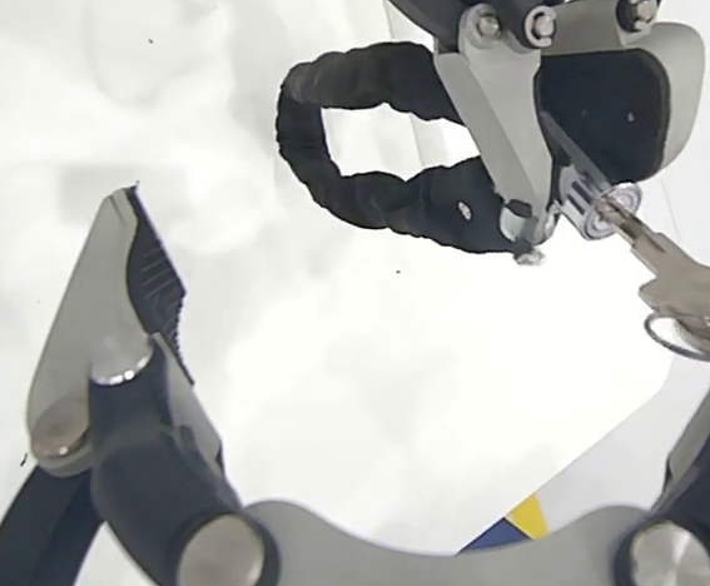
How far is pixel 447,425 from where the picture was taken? Approximately 51.6 cm.
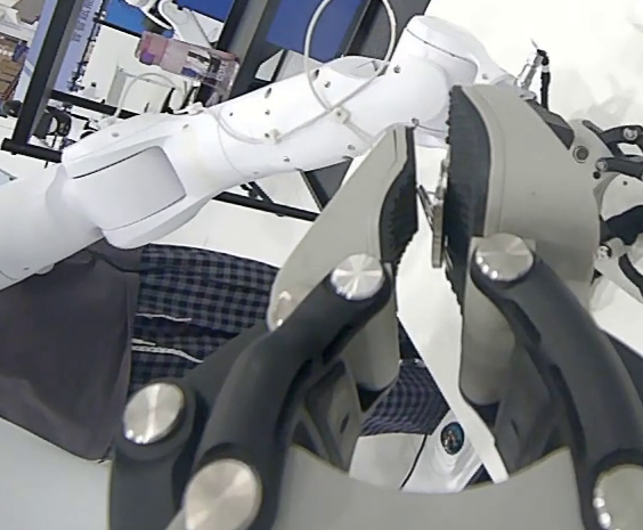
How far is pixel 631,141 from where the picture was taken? Approximately 34.3 cm.
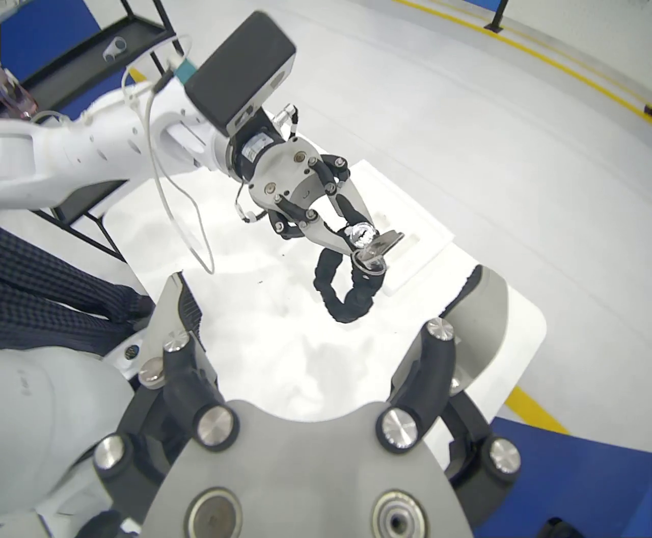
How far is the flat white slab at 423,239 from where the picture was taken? Approximately 54.7 cm.
